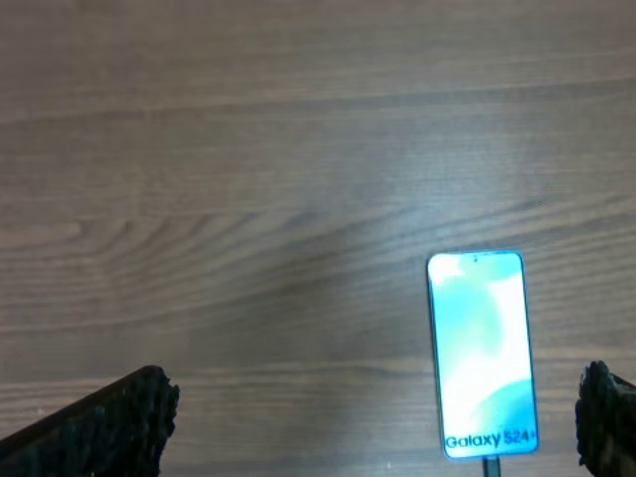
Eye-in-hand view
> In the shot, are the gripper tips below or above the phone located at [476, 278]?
below
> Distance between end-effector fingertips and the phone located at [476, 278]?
254 millimeters
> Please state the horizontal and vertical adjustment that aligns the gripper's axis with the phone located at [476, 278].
right: 74 millimeters and down: 104 millimeters
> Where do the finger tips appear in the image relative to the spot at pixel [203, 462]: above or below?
above
